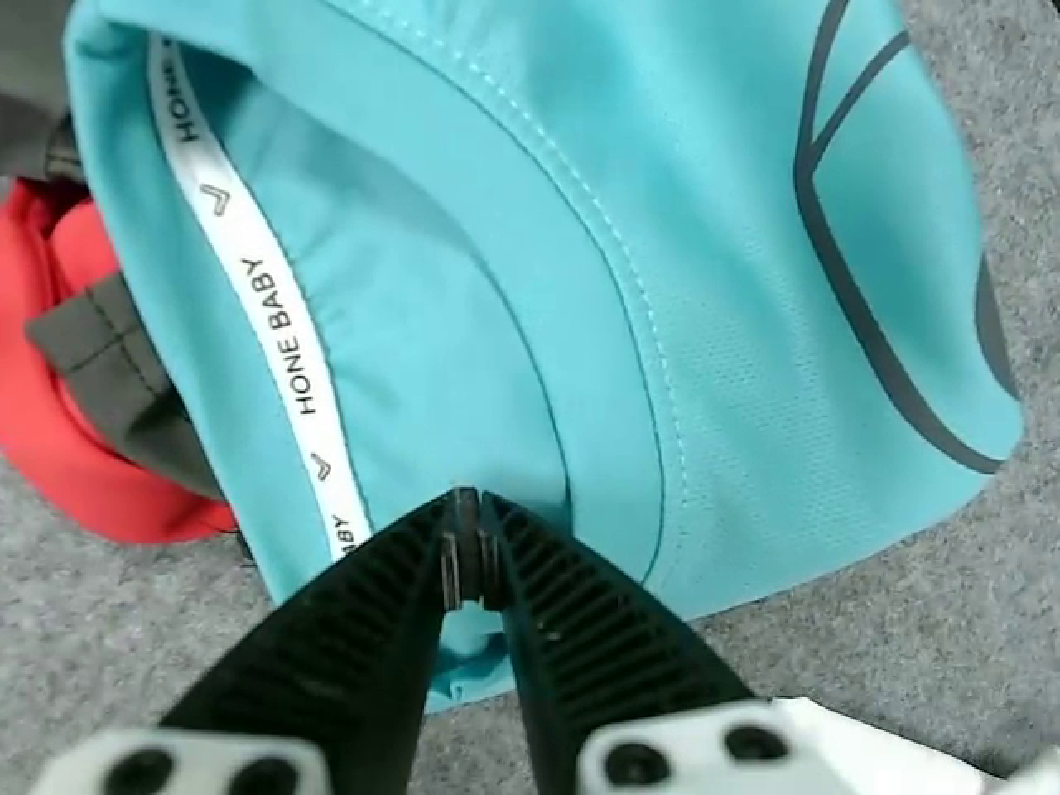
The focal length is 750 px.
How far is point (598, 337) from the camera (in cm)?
14.4
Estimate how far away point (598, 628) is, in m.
0.095
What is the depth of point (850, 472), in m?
0.153
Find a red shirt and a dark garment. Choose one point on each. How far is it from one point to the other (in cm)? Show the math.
Red shirt: at (90, 448), depth ≈ 15.8 cm
Dark garment: at (118, 348), depth ≈ 14.4 cm
Difference across the image ≈ 2.4 cm
Depth difference = 15.8 - 14.4 = 1.4 cm
Distance = √(difference across the image² + depth difference²) = √(2.4² + 1.4²) = 2.8 cm
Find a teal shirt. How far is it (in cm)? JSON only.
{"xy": [663, 300], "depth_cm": 14.3}
